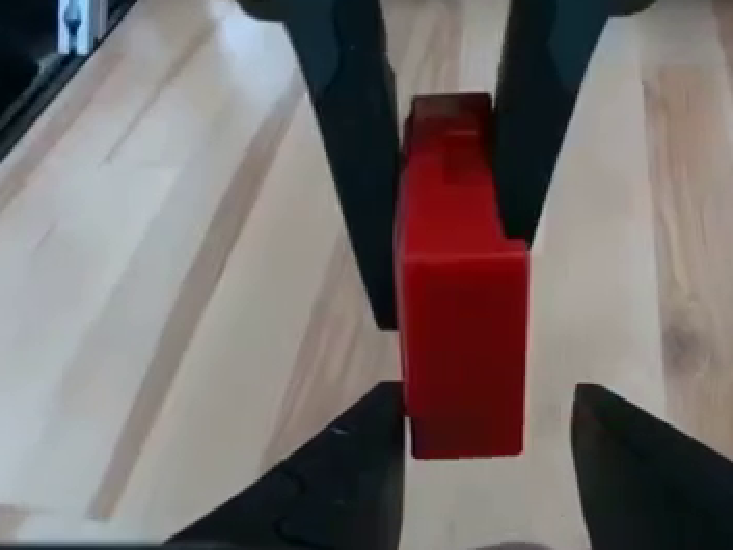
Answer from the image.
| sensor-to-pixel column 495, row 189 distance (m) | 0.10 |
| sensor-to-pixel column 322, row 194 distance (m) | 0.31 |
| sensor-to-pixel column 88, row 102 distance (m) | 0.39 |
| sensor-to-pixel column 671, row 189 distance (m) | 0.29 |
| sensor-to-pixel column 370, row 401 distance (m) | 0.10 |
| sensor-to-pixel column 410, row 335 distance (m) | 0.08 |
